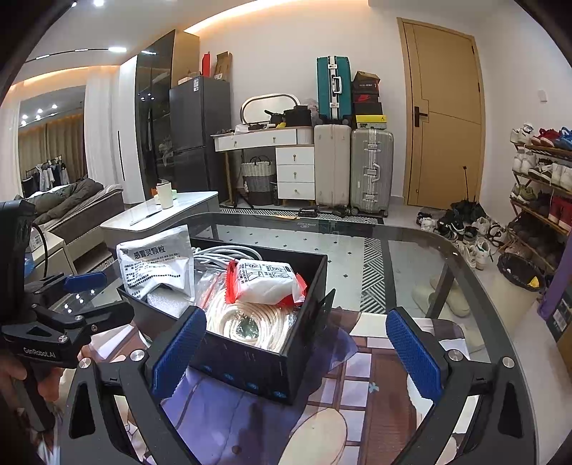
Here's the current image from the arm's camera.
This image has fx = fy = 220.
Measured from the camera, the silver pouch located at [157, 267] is 0.17m away.
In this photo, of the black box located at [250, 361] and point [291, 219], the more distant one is point [291, 219].
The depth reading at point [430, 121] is 1.58m.
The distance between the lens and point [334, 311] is 0.24m.
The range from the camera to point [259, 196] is 2.05m.
